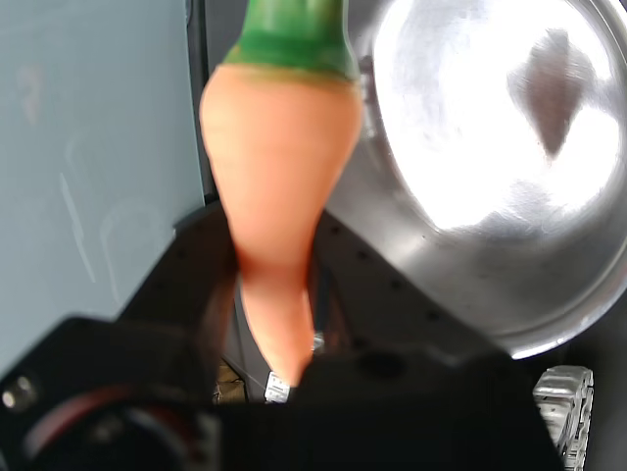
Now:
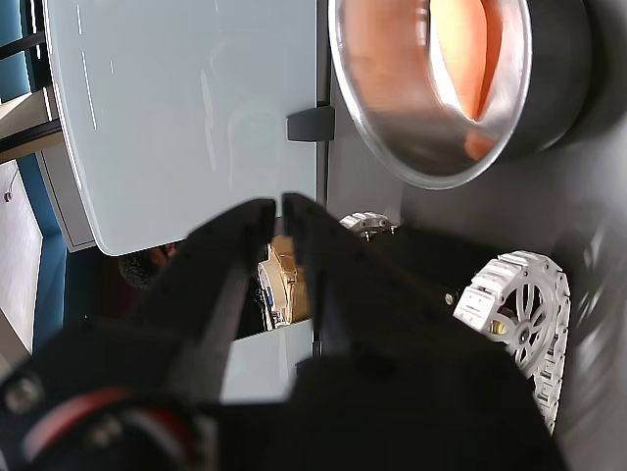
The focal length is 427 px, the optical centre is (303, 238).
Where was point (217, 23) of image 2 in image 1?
[71, 126]
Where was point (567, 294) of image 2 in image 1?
[591, 385]
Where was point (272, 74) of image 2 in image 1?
[148, 178]
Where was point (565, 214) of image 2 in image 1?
hidden
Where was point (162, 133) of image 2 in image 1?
[36, 284]
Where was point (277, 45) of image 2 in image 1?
[149, 140]
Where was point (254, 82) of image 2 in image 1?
[128, 195]
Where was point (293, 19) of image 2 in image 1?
[163, 100]
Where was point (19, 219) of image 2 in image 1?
out of view
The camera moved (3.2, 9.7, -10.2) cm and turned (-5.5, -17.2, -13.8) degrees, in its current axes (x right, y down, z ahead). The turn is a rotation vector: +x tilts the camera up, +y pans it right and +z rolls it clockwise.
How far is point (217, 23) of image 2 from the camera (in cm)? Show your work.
Same point in image 1: (71, 126)
Lens distortion: too large to triangulate
Depth by eye ≈ 47.1 cm
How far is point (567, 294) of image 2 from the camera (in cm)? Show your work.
Same point in image 1: (591, 385)
Lens distortion: too large to triangulate
Depth by eye ≈ 27.2 cm
